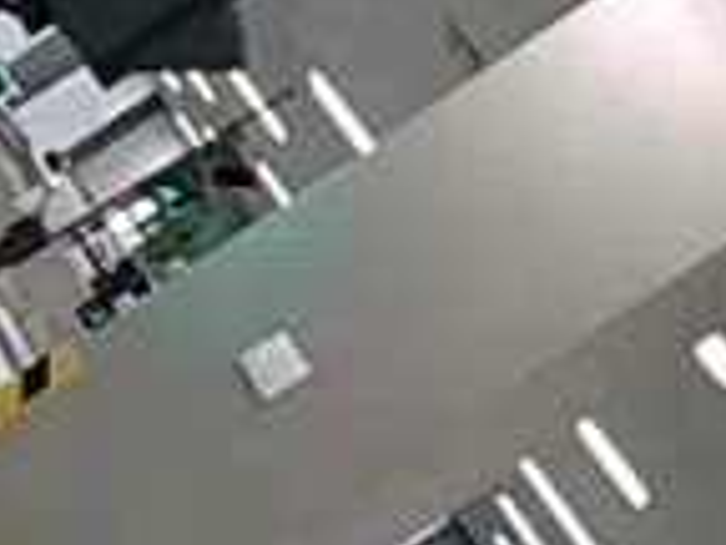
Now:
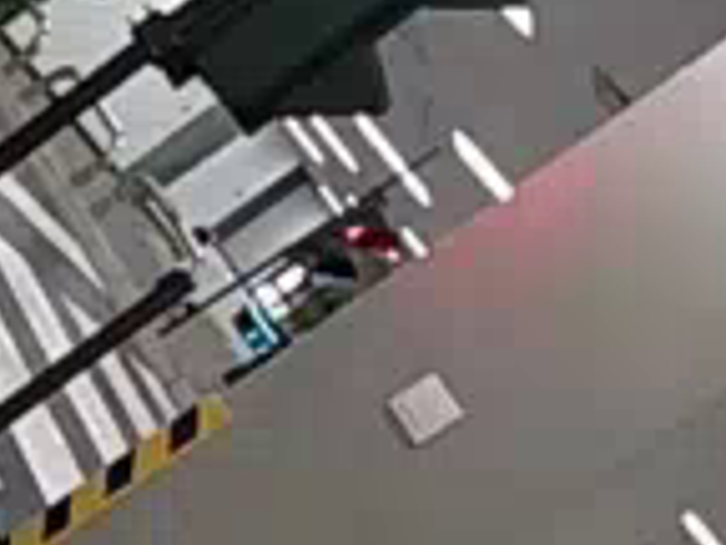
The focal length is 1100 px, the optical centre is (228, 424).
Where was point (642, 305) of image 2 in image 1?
[481, 271]
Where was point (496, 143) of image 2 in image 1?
[354, 91]
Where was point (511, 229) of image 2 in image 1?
[359, 199]
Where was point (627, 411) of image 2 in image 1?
[464, 373]
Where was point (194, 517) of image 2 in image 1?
[44, 467]
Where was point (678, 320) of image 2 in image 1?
[513, 287]
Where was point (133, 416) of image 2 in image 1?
out of view
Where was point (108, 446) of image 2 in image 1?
out of view
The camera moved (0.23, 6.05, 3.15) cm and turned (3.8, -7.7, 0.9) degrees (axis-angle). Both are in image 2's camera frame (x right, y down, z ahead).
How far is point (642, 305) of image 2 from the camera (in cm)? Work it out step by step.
In image 1: (481, 271)
Lens distortion: small
Without the rotation = (481, 271) rotated by (-3.8, 7.7, -0.9) degrees = (638, 335)
Shift in y = 335 - 305 = 30 px
Pixels from centre = 335 - 424 = -89 px
Depth = (focal length × move down - pixels from centre × move ahead) / shift = (1100 × 6.05 - (-89) × 3.15) / 30 = (6655 - (-280.35)) / 30 = 6935.35 / 30 = 231.2 cm
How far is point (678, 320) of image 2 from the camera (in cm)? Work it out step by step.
In image 1: (513, 287)
Lens distortion: small
Without the rotation = (513, 287) rotated by (-3.8, 7.7, -0.9) degrees = (673, 350)
Shift in y = 350 - 320 = 30 px
Pixels from centre = 350 - 424 = -74 px
Depth = (focal length × move down - pixels from centre × move ahead) / shift = (1100 × 6.05 - (-74) × 3.15) / 30 = (6655 - (-233.1)) / 30 = 6888.1 / 30 = 229.6 cm
